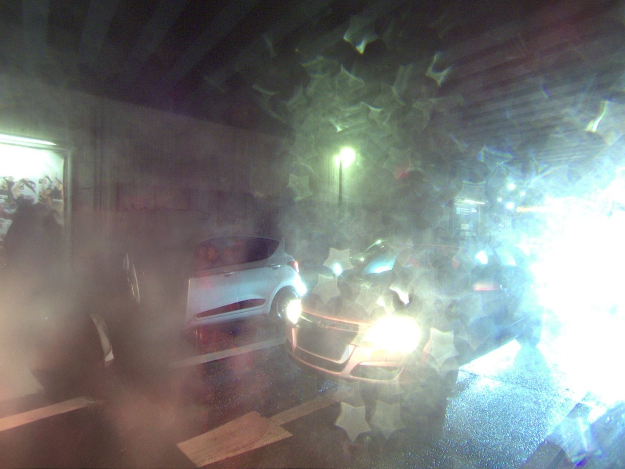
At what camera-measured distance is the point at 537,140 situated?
16.9 metres

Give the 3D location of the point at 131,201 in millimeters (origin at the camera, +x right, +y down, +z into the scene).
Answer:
(-5040, -884, 10569)

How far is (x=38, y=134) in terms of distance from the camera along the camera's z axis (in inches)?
353

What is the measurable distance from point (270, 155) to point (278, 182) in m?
0.98

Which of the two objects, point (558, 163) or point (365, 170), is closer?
point (365, 170)

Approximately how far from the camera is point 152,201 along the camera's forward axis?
10973 mm

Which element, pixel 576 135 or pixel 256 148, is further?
pixel 576 135

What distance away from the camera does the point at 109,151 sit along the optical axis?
10128mm

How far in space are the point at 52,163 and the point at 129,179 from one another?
188 cm

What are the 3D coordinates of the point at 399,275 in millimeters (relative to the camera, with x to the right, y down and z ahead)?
(1272, 580, 5793)

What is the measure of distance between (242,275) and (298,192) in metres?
9.43

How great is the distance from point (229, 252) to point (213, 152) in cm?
729

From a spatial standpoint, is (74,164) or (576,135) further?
(576,135)

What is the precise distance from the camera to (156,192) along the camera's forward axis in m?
11.0

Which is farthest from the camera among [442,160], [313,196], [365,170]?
[442,160]

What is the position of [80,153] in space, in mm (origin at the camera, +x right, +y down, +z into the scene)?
(-5944, -1986, 9631)

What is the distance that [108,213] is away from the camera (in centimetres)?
1017

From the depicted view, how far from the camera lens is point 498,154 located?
19.9 meters

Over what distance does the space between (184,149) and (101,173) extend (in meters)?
2.50

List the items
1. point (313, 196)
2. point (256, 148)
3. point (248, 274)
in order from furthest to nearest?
point (313, 196)
point (256, 148)
point (248, 274)

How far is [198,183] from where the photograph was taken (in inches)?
472

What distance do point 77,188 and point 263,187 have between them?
5951 mm

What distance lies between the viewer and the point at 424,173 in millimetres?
21626
